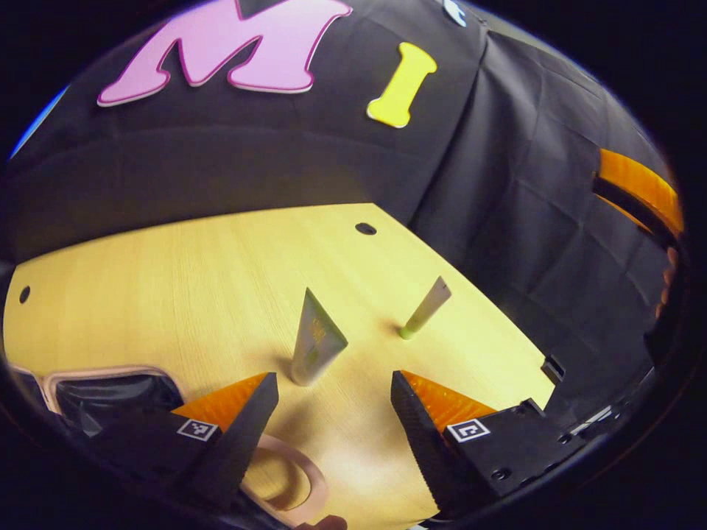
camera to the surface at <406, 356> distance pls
Approximately 32.4 centimeters

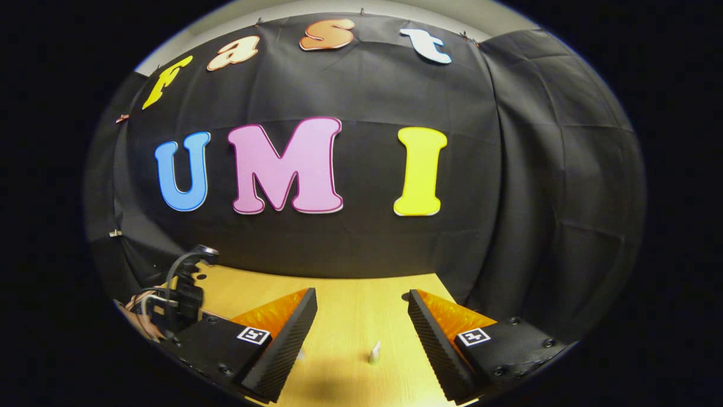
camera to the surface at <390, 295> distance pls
Approximately 55.2 centimeters

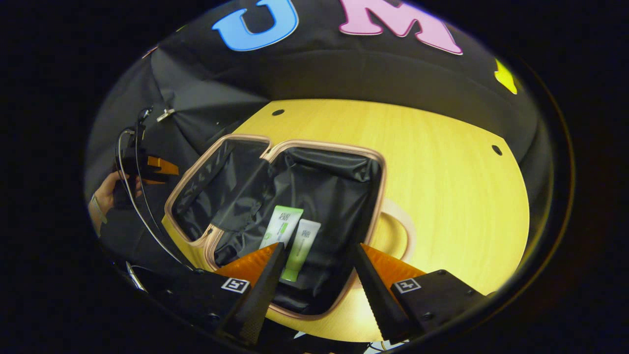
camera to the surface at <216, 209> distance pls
Approximately 25.0 centimeters

